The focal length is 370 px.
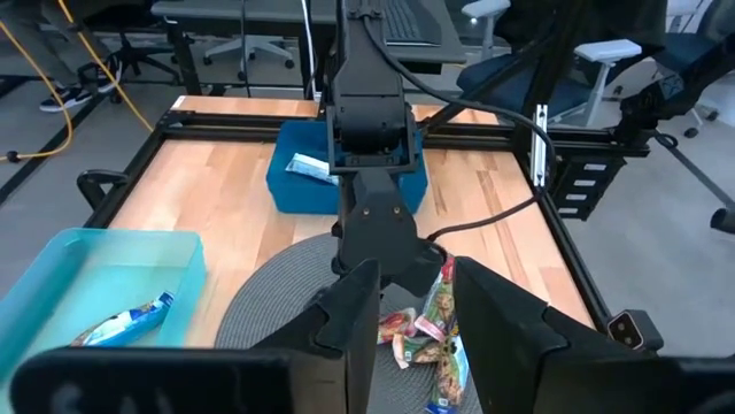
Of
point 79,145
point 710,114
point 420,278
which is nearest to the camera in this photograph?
point 420,278

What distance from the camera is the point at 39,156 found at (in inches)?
81.96

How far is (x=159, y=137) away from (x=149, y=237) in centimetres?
32.7

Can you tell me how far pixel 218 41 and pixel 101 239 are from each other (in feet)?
10.529

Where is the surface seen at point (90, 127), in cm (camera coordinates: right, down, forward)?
(-178.0, -53.0, 233.4)

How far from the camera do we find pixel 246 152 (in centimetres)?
73.4

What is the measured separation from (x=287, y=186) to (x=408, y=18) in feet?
2.619

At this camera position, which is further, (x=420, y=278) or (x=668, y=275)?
(x=668, y=275)

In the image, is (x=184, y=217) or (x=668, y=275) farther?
(x=668, y=275)

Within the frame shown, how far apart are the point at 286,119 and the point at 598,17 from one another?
1545 mm

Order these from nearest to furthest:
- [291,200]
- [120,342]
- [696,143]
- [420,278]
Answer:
[420,278] → [120,342] → [291,200] → [696,143]

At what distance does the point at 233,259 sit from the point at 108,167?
78.33 inches

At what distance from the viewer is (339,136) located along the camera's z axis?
0.323 meters

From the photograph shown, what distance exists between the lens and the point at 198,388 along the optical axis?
0.036 m

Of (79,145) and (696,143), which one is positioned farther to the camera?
(696,143)

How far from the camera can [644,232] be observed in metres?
1.806

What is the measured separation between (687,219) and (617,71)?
2.847ft

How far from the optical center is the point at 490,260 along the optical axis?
1.871ft

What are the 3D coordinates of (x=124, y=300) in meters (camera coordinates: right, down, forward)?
(-0.324, 0.118, 0.484)

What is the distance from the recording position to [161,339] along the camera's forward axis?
0.393 m

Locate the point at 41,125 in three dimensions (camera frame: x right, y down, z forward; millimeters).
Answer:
(-2083, -536, 2330)

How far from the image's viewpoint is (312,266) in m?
0.542

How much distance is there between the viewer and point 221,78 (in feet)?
9.689
